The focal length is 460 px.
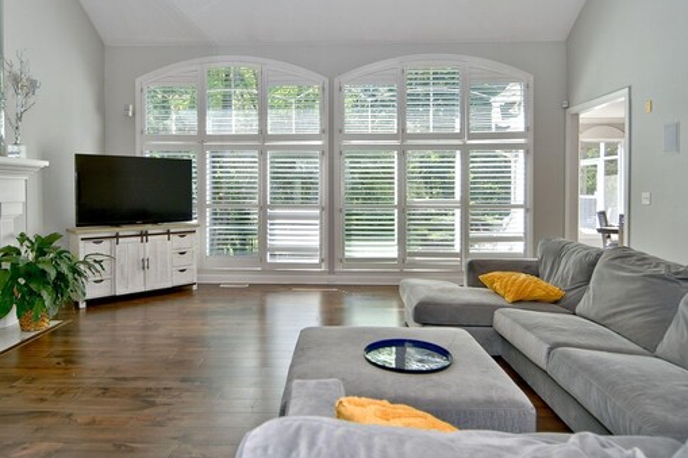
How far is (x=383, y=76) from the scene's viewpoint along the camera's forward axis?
231 inches

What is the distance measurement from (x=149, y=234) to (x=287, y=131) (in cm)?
215

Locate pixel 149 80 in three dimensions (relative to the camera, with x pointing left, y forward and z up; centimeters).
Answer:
(260, 585, 198)

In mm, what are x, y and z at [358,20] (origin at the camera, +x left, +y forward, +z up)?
(-179, 5533, 2571)

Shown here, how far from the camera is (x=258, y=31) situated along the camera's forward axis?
5.63m

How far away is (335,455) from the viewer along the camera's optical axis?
2.44 ft

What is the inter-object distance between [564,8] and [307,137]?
11.3ft

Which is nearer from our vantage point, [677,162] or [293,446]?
[293,446]

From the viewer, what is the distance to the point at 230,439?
2.33 metres

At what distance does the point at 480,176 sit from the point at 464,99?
1.01 m

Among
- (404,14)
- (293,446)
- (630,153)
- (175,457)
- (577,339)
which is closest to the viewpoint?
(293,446)

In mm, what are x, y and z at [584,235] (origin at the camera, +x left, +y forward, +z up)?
(-4780, 9449, -116)

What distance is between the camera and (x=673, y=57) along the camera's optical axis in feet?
13.0

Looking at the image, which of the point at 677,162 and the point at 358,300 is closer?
the point at 677,162

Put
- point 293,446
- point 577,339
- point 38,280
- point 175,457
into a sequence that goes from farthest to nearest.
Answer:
point 38,280
point 577,339
point 175,457
point 293,446

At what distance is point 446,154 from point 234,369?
156 inches

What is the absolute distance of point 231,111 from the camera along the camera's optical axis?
5888 millimetres

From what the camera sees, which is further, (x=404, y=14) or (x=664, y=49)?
(x=404, y=14)

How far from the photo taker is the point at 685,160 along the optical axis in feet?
12.8

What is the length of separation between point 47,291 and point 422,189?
429 cm

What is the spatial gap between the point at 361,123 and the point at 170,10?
2.73m

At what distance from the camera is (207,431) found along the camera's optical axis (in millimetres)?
2391

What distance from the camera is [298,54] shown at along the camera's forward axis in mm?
5859
